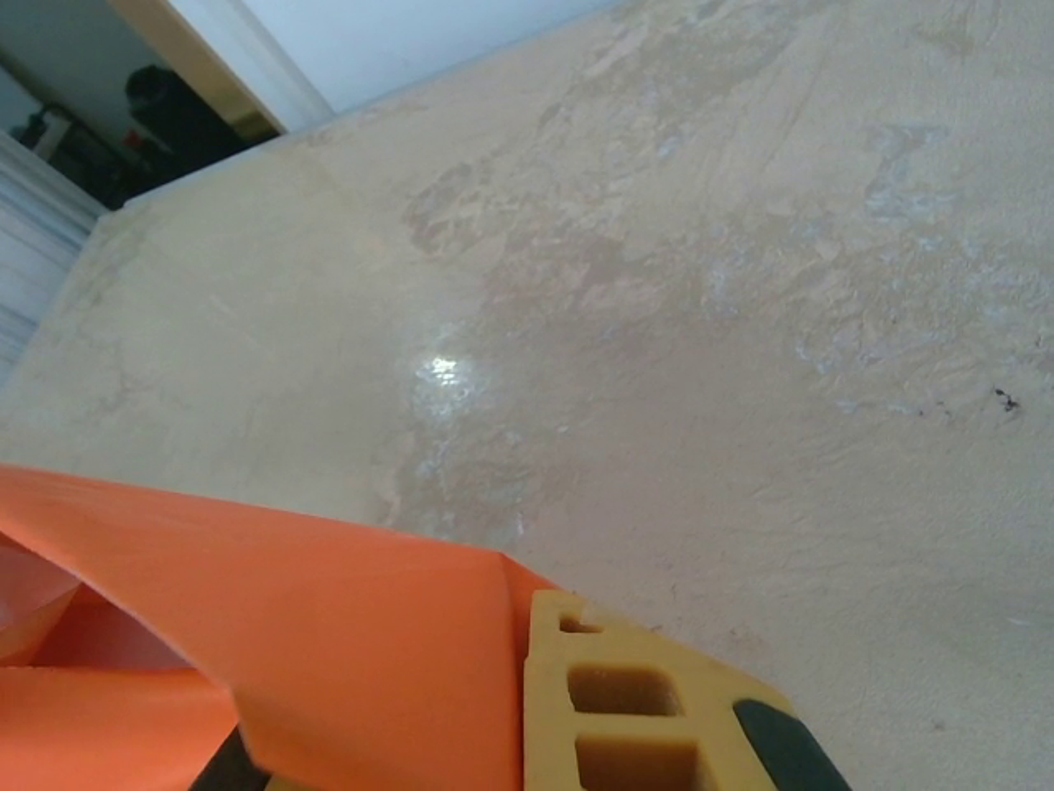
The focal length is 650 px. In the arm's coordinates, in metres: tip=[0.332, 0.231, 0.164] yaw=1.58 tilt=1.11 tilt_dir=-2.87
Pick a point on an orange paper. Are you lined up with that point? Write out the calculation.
Orange paper: pixel (330, 610)
Spot straight below the gripper: (751, 736)
Gap right in the picture ~ -0.014 m
Gap up in the picture ~ -0.001 m
Picture right, in the arm's axes = (cos(yaw), sin(yaw)) = (cos(1.58), sin(1.58)) = (-0.009, 1.000)
Picture up, in the arm's axes = (-sin(yaw), cos(yaw)) = (-1.000, -0.009)
Move = gap right * picture right + gap up * picture up = -0.014 * (-0.009, 1.000) + (-0.001) * (-1.000, -0.009) = (0.001, -0.014) m
Goal = tip + move = (0.332, 0.231) + (0.001, -0.014) = (0.333, 0.217) m
Distance to move = sqrt(0.001**2 + (-0.014)**2) = 0.014 m
Lined up (within 0.02 m)? 0.014 < 0.02, so yes
